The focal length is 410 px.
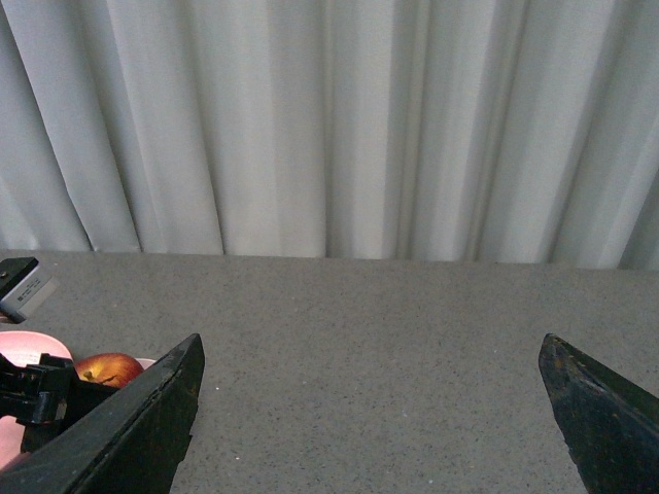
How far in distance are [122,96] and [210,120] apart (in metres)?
0.123

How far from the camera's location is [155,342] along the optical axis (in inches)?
20.35

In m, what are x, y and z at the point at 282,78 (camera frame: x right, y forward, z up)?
(-0.063, 0.540, 0.229)

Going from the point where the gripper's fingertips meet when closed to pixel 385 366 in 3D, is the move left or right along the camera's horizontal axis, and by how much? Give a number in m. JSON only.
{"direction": "right", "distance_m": 0.057}

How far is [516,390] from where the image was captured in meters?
0.446

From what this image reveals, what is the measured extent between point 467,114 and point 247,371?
0.448 metres

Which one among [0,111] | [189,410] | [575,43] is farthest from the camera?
[0,111]

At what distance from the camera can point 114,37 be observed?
0.531 m

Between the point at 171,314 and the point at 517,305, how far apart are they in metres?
0.484

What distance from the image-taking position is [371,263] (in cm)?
66.6

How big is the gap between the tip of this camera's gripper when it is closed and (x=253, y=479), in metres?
0.330

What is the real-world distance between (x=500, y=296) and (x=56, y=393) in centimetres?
53.9

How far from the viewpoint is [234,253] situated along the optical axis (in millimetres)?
714

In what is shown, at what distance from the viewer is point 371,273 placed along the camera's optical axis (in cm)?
64.5

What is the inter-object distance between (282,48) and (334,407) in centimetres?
43.6

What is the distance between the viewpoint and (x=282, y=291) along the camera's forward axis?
1.978 ft

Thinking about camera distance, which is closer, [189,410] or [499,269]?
[189,410]

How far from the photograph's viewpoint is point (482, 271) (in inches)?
25.57

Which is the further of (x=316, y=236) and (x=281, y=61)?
(x=316, y=236)

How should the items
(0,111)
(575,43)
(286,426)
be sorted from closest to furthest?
(286,426)
(575,43)
(0,111)

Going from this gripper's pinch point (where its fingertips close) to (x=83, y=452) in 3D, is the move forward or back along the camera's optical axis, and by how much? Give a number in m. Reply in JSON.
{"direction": "back", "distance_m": 0.037}

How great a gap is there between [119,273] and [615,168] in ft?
2.551

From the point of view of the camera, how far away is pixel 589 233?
66.6cm

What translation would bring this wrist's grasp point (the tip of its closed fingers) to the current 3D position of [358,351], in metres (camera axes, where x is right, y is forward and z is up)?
(0.027, 0.398, -0.098)

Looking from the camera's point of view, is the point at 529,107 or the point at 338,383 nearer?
the point at 338,383

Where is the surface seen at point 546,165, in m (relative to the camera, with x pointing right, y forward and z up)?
(0.320, 0.604, 0.129)

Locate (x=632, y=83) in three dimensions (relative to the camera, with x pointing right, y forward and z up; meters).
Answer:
(0.409, 0.549, 0.228)
